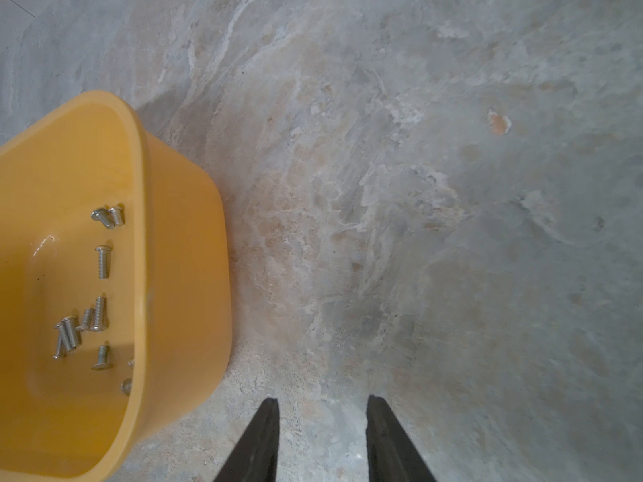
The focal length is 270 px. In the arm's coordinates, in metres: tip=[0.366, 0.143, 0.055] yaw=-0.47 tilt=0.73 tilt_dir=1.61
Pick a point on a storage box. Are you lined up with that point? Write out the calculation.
Storage box: at (186, 258)
Going straight down, the gripper lands at: (358, 379)
Gap right in the picture: about -0.067 m
Gap up in the picture: about 0.052 m
Picture right, in the arm's axes = (cos(yaw), sin(yaw)) = (cos(-0.47), sin(-0.47)) = (0.892, -0.453)
Picture up, in the arm's axes = (-sin(yaw), cos(yaw)) = (0.453, 0.892)
Move = gap right * picture right + gap up * picture up = -0.067 * (0.892, -0.453) + 0.052 * (0.453, 0.892) = (-0.036, 0.077) m
New position = tip + move = (0.366, 0.143) + (-0.036, 0.077) = (0.330, 0.220) m
Length of the move = sqrt((-0.036)^2 + 0.077^2) = 0.085 m
Lined up (within 0.02 m)? 0.085 >= 0.02, so no
